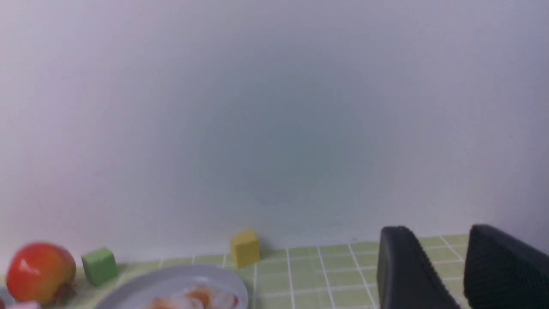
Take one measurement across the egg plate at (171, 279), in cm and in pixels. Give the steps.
Actual size ≈ 16.8 cm
Opposite edges: (118, 286), (245, 286)
Apparent size = 245 - 118 = 127 px
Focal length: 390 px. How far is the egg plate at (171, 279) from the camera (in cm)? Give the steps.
Depth = focal length × actual size / apparent size = 390 × 16.8 / 127 = 51.6 cm
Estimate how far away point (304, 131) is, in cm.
57.2
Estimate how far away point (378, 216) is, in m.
0.61
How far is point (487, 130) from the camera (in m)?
0.58
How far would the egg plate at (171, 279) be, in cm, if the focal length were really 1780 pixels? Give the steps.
Depth = focal length × actual size / apparent size = 1780 × 16.8 / 127 = 235.5 cm
